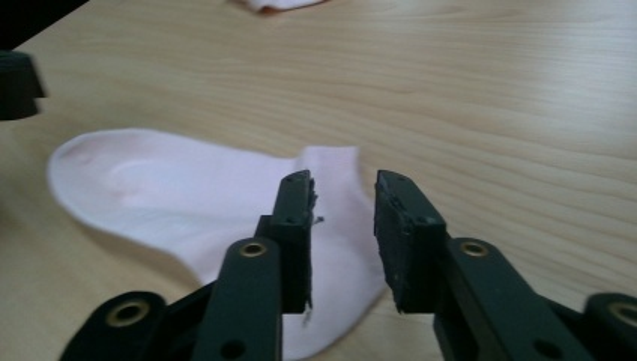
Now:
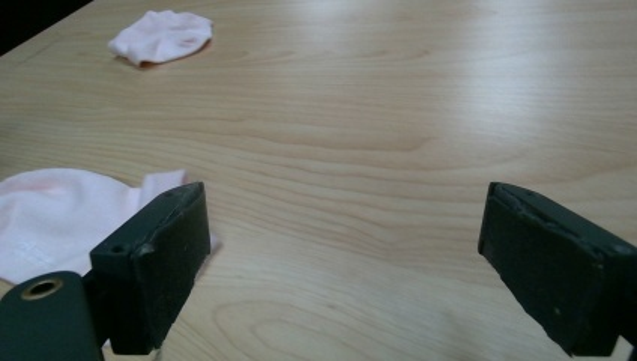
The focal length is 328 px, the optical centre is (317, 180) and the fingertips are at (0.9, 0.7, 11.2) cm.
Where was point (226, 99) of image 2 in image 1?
[380, 63]
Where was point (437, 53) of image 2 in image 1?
out of view
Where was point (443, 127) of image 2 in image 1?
out of view
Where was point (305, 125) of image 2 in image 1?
[506, 110]
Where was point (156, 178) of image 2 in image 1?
[322, 152]
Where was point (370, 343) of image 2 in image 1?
out of view
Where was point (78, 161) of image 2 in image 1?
[204, 120]
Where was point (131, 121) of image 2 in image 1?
[259, 77]
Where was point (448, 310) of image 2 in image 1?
out of view
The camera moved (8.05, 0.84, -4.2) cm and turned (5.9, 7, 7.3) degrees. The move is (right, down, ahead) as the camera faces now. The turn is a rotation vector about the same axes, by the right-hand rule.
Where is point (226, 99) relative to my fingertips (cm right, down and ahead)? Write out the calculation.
In image 1: (380, 63)
Lens distortion: small
With the camera's turn undone = (380, 63) rotated by (-5.9, -7, -7.3) degrees = (325, 97)
Parallax in x = 325 - 226 = 99 px
Pixels from centre = 325 - 317 = 8 px
Depth = (focal length × move right - pixels from centre × move ahead) / parallax = (328 × 8.05 - 8 × (-4.2)) / 99 = (2640.4 - (-33.6)) / 99 = 2674 / 99 = 27.0 cm
Right of the camera = (x - centre x) × depth / focal length = (226 - 317) × 27.0 / 328 = -7.5 cm
Down from the camera = (y - centre y) × depth / focal length = (99 - 180) × 27.0 / 328 = -6.7 cm
Offset = (right, down, depth) - fingertips = (-7.5, -6.7, 27.0) - (0.9, 0.7, 11.2) = (-8.4, -7.4, 15.8) cm
Between the fingers? no
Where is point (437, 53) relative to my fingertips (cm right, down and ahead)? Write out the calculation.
In image 1: out of view, so can't triangulate
Estimated depth ≈ 25.0 cm
Right of the camera = (x - centre x) × depth / focal length = (437 - 317) × 25.0 / 328 = 9.1 cm
Down from the camera = (y - centre y) × depth / focal length = (53 - 180) × 25.0 / 328 = -9.7 cm
Offset = (right, down, depth) - fingertips = (9.1, -9.7, 25.0) - (0.9, 0.7, 11.2) = (8.2, -10.4, 13.8) cm
Between the fingers? no
